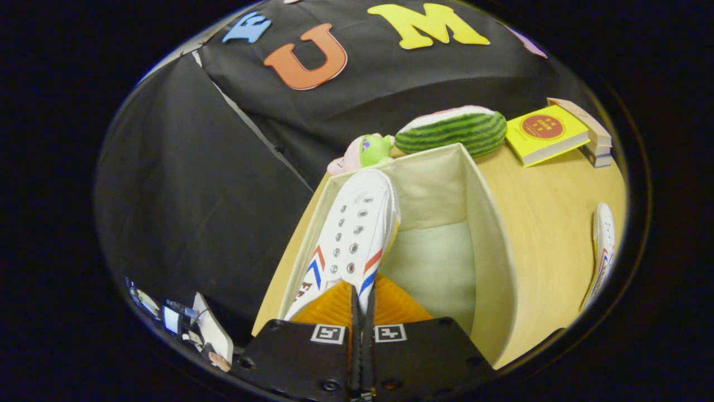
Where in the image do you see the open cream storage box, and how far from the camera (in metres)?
(491,245), 0.138 metres

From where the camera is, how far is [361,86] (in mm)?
523

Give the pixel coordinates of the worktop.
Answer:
[546,211]

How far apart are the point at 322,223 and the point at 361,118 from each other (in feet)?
1.91

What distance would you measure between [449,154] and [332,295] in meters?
0.21

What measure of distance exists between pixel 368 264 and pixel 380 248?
0.056ft

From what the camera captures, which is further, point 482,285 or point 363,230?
point 482,285

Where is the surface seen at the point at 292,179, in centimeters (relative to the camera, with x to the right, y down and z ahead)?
(-34.4, -16.2, 83.9)

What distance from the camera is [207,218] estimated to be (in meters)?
0.56

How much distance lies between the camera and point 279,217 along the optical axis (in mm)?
812

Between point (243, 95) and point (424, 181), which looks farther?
point (243, 95)

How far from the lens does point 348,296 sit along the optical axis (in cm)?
10.6

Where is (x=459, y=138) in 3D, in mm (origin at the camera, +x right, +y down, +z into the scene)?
(203, -167, 319)

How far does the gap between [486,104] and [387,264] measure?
694 mm

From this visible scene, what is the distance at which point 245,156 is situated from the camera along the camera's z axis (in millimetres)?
665

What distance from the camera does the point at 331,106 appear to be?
608mm

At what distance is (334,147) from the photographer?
0.77 m

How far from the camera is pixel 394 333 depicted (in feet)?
0.20

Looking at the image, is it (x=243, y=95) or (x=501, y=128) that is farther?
(x=243, y=95)
